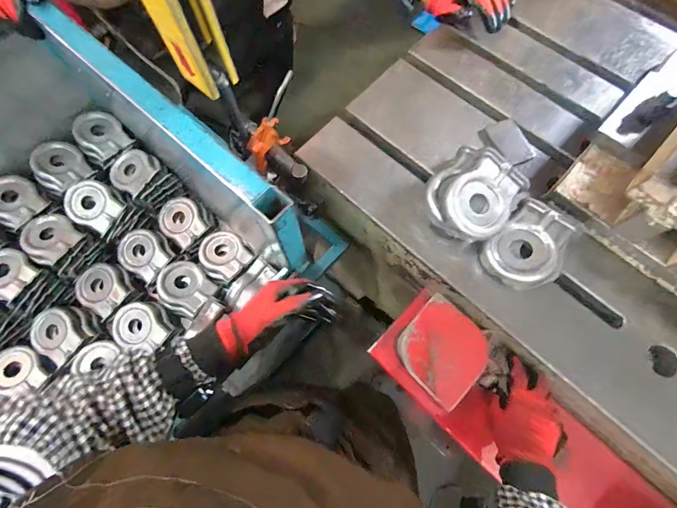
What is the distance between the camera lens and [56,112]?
2.314 ft

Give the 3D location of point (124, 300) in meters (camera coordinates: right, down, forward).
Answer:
(-0.455, 0.099, 0.706)

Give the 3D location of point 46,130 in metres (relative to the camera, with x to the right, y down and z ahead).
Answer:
(-0.633, -0.268, 0.717)

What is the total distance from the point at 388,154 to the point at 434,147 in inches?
3.30

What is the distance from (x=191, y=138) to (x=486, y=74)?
54.0cm

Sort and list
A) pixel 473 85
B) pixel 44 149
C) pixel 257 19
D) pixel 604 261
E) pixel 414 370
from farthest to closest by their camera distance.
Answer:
pixel 257 19 > pixel 44 149 > pixel 473 85 > pixel 604 261 > pixel 414 370

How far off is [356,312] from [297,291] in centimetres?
90.4

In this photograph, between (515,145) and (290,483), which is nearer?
(290,483)

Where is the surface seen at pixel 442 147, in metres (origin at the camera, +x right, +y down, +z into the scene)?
(0.179, -0.184, 0.600)

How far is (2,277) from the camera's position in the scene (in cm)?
66.7

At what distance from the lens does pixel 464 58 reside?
2.145 ft

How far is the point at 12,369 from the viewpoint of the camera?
66.1cm

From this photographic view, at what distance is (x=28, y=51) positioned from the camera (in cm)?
60.6

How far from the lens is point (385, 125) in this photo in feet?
2.039

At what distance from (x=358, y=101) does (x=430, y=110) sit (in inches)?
5.18

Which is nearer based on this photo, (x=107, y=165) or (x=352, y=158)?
(x=352, y=158)

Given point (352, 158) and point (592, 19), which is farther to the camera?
point (592, 19)

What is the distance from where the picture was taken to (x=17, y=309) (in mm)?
658

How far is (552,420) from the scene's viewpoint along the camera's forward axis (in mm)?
476

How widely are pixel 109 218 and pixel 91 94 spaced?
27.6 cm

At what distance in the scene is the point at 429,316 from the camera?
516 millimetres

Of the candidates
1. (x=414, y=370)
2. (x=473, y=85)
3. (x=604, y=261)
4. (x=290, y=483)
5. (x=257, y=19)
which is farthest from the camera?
(x=257, y=19)

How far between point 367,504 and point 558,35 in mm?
840
